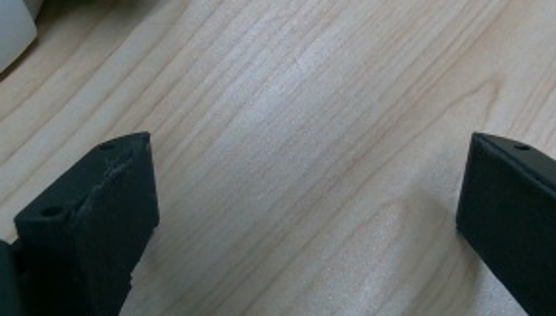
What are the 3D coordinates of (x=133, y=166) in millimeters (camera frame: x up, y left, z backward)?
(-2, 29, -83)

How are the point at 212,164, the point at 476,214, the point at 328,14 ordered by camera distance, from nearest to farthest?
the point at 476,214, the point at 212,164, the point at 328,14

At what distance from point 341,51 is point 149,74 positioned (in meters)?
0.057

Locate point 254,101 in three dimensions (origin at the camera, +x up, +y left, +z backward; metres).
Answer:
(0.016, 0.006, -0.118)

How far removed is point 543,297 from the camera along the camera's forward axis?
71mm

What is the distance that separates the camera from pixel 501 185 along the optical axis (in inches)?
3.17

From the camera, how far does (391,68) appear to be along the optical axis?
12.4cm

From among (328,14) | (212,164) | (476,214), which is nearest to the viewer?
(476,214)

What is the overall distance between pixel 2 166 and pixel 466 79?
13.0cm

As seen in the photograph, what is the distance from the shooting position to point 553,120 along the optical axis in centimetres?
11.7

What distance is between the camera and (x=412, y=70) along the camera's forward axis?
0.123 meters

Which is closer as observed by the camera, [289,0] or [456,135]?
[456,135]

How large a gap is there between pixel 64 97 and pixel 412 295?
0.346 ft

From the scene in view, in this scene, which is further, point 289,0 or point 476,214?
point 289,0

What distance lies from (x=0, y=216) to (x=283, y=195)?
70 mm

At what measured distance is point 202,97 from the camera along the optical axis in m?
0.118

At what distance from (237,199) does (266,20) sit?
0.059m

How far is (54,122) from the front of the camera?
0.113 metres

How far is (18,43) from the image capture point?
0.115 meters

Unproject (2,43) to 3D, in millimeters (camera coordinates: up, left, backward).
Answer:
(30, 73, -111)

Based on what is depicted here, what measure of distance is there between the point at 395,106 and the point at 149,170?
6.9cm

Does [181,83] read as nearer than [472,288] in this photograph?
No

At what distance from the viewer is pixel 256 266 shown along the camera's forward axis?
98mm
